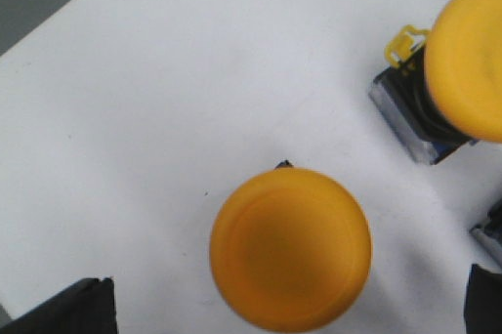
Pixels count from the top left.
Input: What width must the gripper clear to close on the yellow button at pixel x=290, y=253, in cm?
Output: That'd be about 3.7 cm.
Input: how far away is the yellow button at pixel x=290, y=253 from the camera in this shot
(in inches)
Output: 4.3 in or so.
